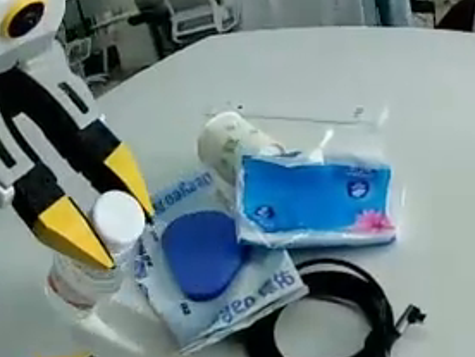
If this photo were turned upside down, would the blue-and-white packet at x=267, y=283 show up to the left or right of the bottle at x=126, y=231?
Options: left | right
left
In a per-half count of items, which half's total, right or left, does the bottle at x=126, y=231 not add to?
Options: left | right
right
